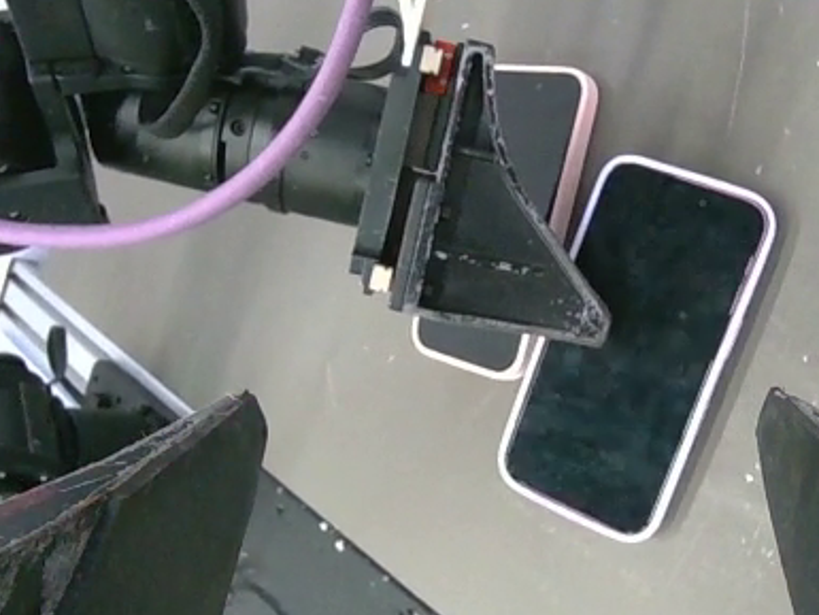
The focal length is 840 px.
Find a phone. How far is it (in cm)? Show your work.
Location: (671, 247)
Edge pixels: (568, 519), (699, 175)
Apparent size = √((699 - 568)² + (519 - 175)²) = 368 px
Real size ≈ 15.7 cm
Depth = focal length · real size / apparent size = 840 · 15.7 / 368 = 35.8 cm
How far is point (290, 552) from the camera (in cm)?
48.0
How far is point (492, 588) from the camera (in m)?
0.40
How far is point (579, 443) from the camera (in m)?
0.36
